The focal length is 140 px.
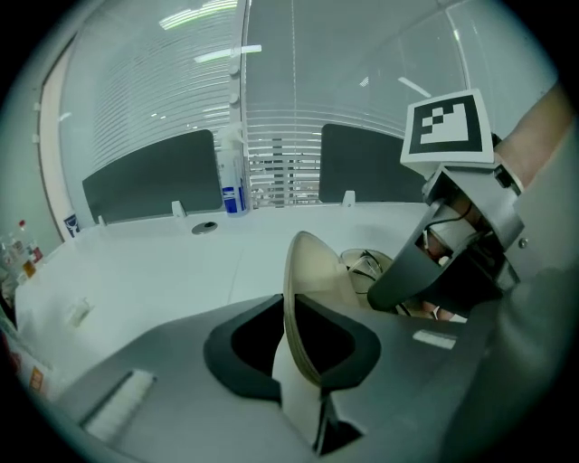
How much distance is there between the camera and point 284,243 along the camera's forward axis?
27.1 cm

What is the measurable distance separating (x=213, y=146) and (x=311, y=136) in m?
0.292

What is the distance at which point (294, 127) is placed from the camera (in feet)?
1.184

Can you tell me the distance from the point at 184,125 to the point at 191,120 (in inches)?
1.08

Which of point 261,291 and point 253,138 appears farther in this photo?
point 253,138

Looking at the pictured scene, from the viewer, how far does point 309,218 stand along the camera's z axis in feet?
1.226

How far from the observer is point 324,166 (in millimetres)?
380

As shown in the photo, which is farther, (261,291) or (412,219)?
(412,219)

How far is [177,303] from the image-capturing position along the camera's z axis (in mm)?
144

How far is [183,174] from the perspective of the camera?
0.337m

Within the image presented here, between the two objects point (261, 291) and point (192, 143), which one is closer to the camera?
point (261, 291)

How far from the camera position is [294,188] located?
0.439m

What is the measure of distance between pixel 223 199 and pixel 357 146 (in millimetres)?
428

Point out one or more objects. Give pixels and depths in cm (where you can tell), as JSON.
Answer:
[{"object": "blue-labelled spray bottle", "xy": [233, 176], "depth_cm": 33.2}, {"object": "upright lid", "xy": [307, 281]}, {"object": "glasses", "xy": [366, 263]}]

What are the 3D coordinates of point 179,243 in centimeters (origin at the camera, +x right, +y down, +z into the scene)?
(-25.2, 3.4, 26.4)

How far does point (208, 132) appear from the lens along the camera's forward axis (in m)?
0.296

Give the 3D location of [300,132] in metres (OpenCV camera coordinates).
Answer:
(0.035, -0.298, 0.368)

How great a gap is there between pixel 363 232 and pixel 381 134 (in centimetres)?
33.5
